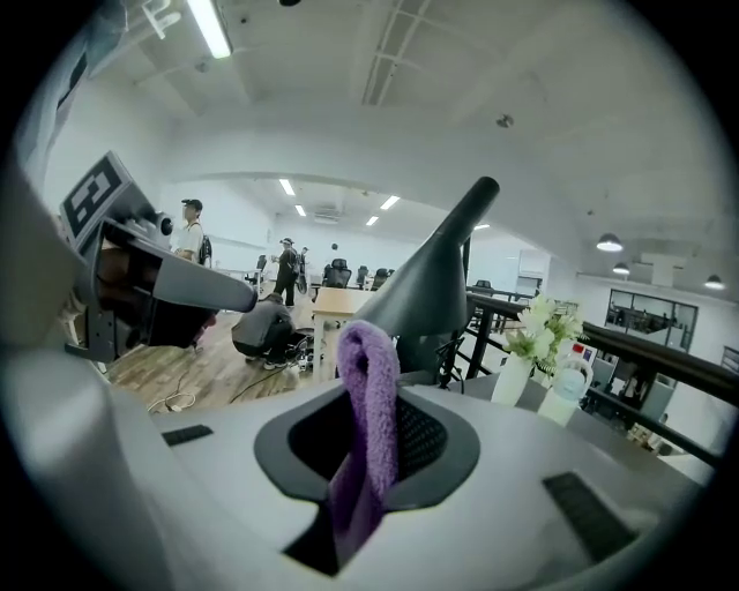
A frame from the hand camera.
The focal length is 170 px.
As for the point at x=217, y=358 and the point at x=476, y=191, the farther away is the point at x=217, y=358.
The segment joining the shade @ x=426, y=290 and the point at x=248, y=367 has a length of 1.91 m.
From the viewpoint of this photo, the shade @ x=426, y=290 is 0.20 m away.
The straight-line distance between the point at x=505, y=194 and the point at x=217, y=358 is 4.54 m.
Seen from the camera, the point at x=505, y=194 lies at a depth of 2.23 m.
The image puts the point at x=411, y=140 at a depth of 1.86 m.
The point at x=424, y=144 is at a depth of 1.89 m.
